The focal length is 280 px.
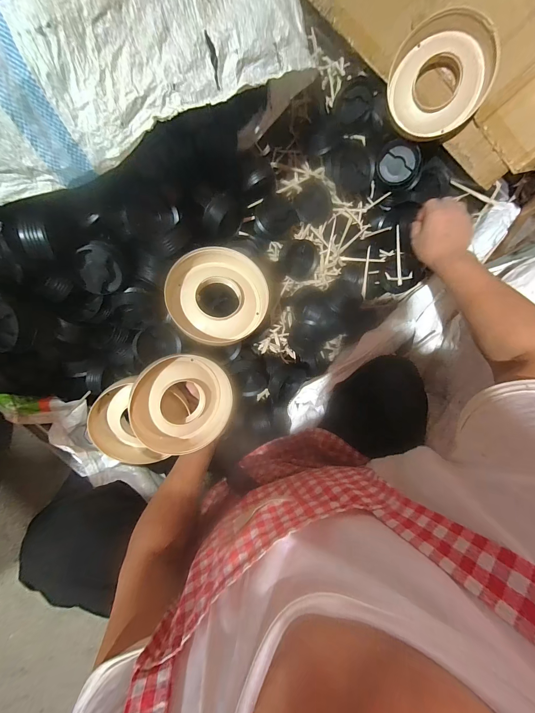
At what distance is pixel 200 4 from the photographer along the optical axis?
0.29 m

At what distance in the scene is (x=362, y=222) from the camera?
1.872 ft

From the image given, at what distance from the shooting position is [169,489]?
0.40 meters

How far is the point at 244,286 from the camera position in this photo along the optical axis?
1.561ft

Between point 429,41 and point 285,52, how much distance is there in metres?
0.30

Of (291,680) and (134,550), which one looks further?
(134,550)

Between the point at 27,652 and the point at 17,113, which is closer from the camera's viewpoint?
the point at 17,113

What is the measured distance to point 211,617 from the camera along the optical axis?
0.673 feet

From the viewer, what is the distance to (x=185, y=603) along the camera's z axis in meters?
0.23

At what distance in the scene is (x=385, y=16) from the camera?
47.3cm

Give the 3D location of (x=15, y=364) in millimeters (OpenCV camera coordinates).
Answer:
(-377, 13, 413)

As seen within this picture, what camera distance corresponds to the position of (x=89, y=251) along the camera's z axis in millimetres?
391

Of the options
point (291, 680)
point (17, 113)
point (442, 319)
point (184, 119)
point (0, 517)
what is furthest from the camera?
point (0, 517)

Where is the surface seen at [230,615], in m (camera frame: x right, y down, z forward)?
(-0.027, 0.190, 0.202)

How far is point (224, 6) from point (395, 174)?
382 mm

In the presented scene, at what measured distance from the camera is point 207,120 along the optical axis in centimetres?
41.1

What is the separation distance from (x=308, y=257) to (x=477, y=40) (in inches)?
15.91

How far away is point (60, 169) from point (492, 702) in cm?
49.9

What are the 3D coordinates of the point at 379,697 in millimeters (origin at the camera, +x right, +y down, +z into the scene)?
(53, 160, 130)

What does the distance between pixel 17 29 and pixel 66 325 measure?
33.2 centimetres

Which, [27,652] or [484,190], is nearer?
[484,190]

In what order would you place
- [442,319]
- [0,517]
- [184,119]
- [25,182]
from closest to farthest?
[25,182] → [184,119] → [442,319] → [0,517]

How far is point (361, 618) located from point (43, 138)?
0.47 m
